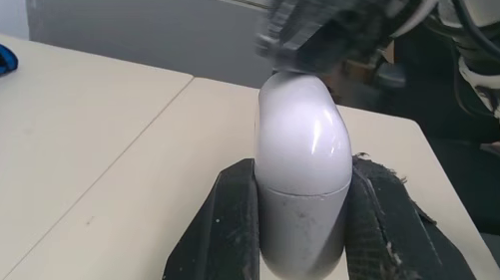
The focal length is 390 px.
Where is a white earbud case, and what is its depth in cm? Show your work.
Pixel: (301, 185)
Edges: (255, 178), (350, 178)
Apparent size = 350 - 255 = 95 px
Physical size ~ 1.9 cm
Depth = focal length * physical size / apparent size = 390 * 1.9 / 95 = 7.8 cm
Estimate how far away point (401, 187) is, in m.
0.07
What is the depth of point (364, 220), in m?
0.07
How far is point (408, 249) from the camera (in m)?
0.06
